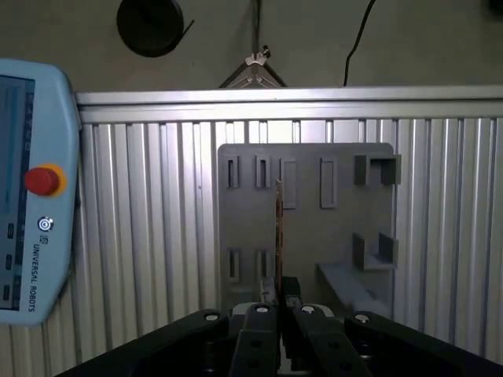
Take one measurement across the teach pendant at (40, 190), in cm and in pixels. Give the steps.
True span ≈ 28.8 cm
Opposite edges: (40, 64), (40, 323)
Span in the image = 323 − 64 = 259 px
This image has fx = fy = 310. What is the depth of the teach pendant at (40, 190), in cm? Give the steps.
Distance = focal length × true span / span in the image = 310 × 28.8 / 259 = 34.5 cm
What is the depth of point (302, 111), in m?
0.37
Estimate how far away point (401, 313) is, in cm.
38.9
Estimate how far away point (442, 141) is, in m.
0.37
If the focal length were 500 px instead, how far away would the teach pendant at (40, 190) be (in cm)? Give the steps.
Distance = focal length × true span / span in the image = 500 × 28.8 / 259 = 55.6 cm
